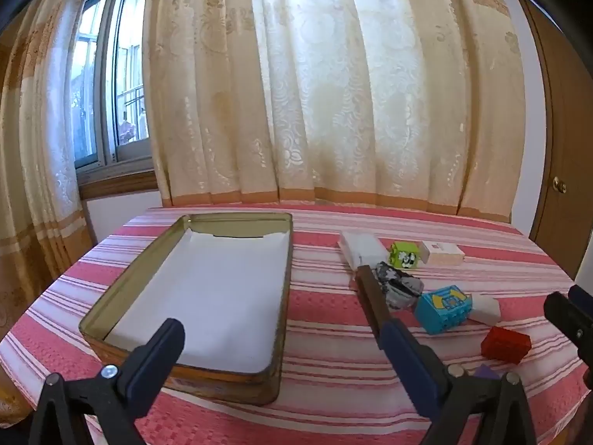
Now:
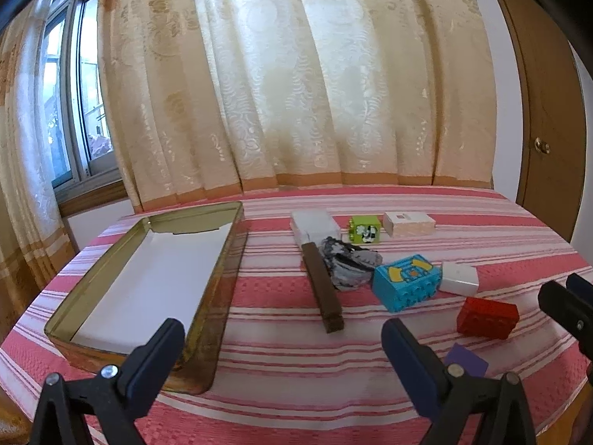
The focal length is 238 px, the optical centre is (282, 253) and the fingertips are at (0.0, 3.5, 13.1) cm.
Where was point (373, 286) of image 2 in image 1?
[416, 310]
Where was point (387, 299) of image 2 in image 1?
[428, 323]
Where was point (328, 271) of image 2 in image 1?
[382, 293]
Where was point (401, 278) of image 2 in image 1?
[443, 305]
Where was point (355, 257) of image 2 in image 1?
[405, 283]
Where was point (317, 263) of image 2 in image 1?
[373, 285]
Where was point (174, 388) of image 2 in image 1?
[239, 398]
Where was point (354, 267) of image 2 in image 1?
[403, 292]
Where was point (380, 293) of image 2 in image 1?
[422, 317]
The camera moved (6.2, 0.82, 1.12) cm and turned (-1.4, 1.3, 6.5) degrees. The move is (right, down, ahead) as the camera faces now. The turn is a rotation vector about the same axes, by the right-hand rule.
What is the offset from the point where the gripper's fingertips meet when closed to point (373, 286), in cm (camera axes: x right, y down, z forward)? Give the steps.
Same point in image 1: (416, 310)
Lens distortion: too large to triangulate
Depth ≈ 23.3 cm
Right of the camera ≈ 9.5 cm
Down from the camera ≈ 3.4 cm
From the fingertips = (right, down, depth) − fingertips = (9.5, 3.4, 23.3) − (0.0, 3.5, 13.1) = (9.5, -0.1, 10.2) cm
Between the fingers? no
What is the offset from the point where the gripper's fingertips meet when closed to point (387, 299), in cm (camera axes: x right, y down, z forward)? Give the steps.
Same point in image 1: (428, 323)
Lens distortion: too large to triangulate
Depth ≈ 21.2 cm
Right of the camera ≈ 10.2 cm
Down from the camera ≈ 4.5 cm
From the fingertips = (right, down, depth) − fingertips = (10.2, 4.5, 21.2) − (0.0, 3.5, 13.1) = (10.2, 1.0, 8.1) cm
Between the fingers? no
